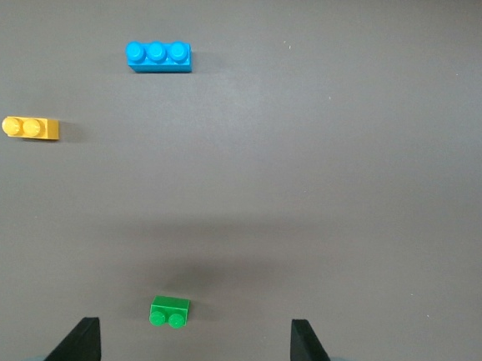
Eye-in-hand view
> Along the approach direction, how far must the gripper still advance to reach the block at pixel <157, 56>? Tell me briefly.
32.6 centimeters or so.
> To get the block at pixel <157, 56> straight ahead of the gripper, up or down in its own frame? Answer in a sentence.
It's up.
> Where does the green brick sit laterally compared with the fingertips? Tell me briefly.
7.1 centimeters to the left or so.
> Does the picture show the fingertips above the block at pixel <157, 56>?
No.
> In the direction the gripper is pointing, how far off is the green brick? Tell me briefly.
About 36.4 centimeters along the axis.
